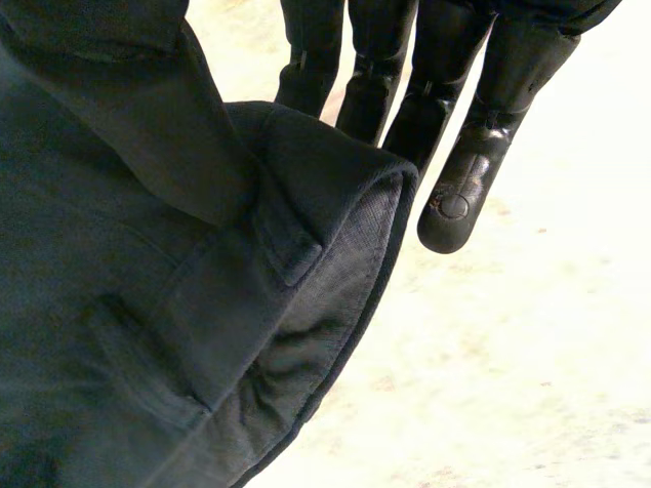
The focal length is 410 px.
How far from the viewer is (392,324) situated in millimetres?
671

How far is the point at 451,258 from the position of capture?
66.0cm

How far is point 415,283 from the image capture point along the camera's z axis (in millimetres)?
667

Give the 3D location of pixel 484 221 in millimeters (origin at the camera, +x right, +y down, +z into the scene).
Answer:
(257, -36, 654)

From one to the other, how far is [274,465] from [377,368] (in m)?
0.250

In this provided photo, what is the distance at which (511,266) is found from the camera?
2.131 ft

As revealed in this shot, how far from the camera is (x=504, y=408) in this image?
0.651 metres

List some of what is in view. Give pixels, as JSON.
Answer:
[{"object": "waistband", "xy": [335, 265]}]

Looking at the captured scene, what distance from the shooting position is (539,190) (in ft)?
2.112

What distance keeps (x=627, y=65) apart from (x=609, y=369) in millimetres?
474

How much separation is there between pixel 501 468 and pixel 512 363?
0.171m

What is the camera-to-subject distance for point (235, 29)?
2.291ft

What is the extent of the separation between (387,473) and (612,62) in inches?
29.55

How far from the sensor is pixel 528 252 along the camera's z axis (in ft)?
2.120

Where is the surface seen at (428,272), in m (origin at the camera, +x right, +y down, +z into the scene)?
(0.168, 0.046, 0.665)
